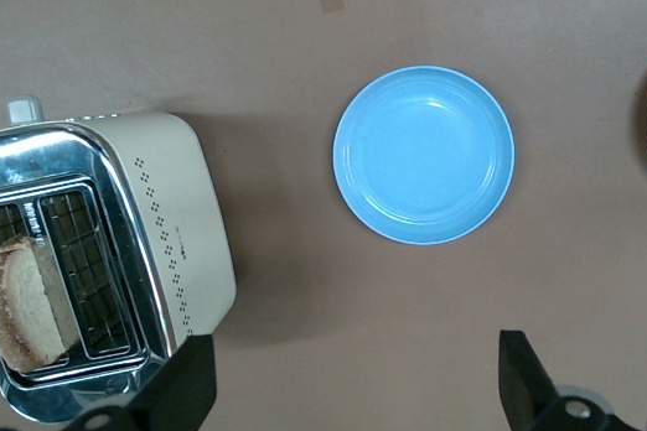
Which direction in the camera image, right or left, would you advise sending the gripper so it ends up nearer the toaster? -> Left.
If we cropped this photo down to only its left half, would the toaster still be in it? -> Yes.
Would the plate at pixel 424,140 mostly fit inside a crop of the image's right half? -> Yes.
